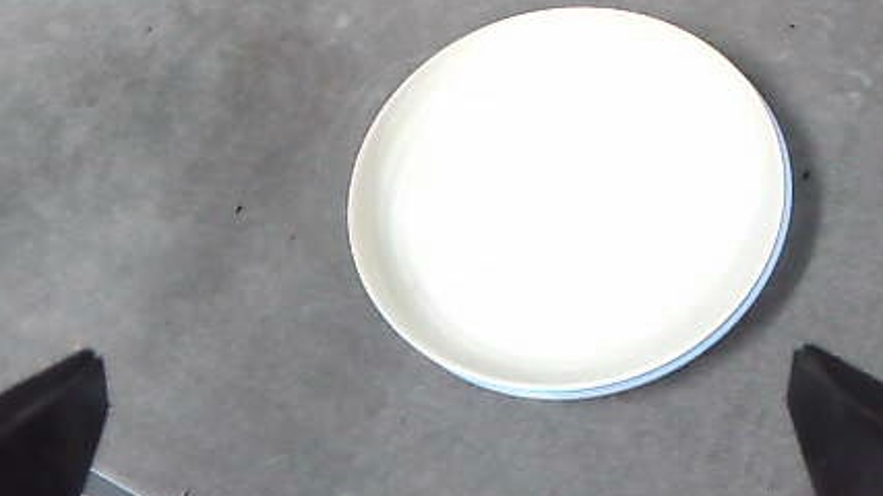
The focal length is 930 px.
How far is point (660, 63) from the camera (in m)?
0.470
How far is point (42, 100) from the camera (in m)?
0.627
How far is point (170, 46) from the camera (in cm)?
61.3
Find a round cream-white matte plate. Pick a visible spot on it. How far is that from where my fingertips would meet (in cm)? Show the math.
Where the fingertips would meet: at (454, 378), depth ≈ 12.3 cm
Round cream-white matte plate: at (569, 197), depth ≈ 45.7 cm
Ahead = object depth − fingertip depth = 45.7 − 12.3 = 33.4 cm
Right of the fingertips ≈ 5.9 cm
Down from the fingertips ≈ -0.8 cm
Total distance = √(ahead² + right² + down²) = √(33.4² + 5.9² + (-0.8)²) = 33.9 cm
